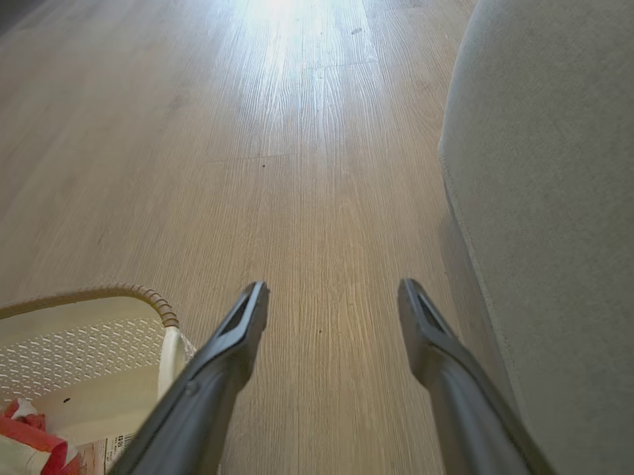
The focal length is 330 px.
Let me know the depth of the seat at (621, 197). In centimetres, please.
Depth: 13.0cm.
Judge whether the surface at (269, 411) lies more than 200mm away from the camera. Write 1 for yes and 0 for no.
1
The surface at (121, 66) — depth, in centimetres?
90.3cm or so.
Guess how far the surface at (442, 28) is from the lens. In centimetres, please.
The camera is 80.4cm from the surface at (442, 28).
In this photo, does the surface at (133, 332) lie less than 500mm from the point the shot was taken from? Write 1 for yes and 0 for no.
1
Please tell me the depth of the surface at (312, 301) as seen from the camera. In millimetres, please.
Maybe 422mm.
